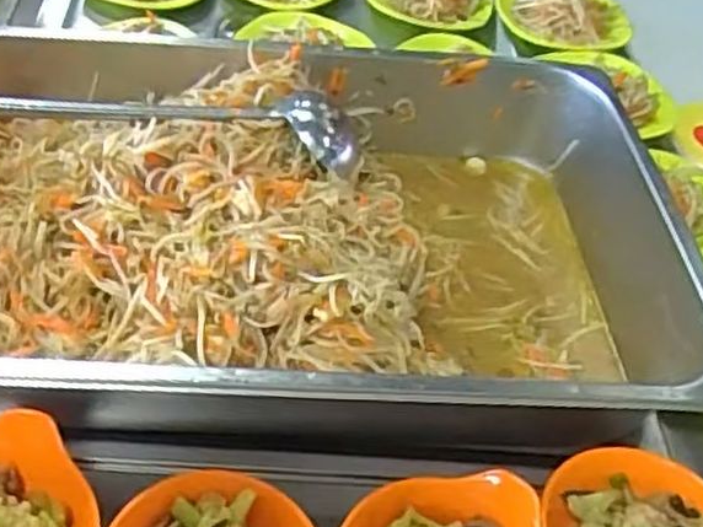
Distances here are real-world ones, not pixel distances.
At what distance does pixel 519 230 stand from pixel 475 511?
26.7 cm

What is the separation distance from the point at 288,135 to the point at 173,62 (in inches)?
4.95

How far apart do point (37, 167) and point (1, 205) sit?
0.045 m

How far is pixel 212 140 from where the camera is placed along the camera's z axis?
55.5 cm

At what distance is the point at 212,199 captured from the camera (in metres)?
0.536

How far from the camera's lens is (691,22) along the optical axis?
1.527 meters

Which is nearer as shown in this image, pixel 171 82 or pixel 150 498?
pixel 150 498

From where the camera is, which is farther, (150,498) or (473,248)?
(473,248)

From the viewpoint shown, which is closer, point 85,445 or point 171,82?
point 85,445

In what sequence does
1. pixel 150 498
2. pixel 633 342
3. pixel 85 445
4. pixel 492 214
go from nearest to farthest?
pixel 150 498 → pixel 85 445 → pixel 633 342 → pixel 492 214

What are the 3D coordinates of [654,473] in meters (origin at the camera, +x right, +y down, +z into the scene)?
(0.173, 0.121, 0.501)

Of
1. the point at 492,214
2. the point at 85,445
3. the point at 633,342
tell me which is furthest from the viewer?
the point at 492,214

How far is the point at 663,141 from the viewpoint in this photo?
747mm

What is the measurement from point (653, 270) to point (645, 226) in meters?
0.035

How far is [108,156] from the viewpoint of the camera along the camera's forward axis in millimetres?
537

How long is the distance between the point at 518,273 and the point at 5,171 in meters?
0.377

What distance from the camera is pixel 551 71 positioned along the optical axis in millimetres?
656

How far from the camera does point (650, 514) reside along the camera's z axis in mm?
480

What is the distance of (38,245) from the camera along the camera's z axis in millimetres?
515

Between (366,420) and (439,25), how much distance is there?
464 millimetres

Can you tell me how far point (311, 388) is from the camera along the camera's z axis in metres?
0.439

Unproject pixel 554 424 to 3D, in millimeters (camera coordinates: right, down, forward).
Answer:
(125, 100, 532)

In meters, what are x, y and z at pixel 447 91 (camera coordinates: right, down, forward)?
(0.077, -0.138, 0.677)
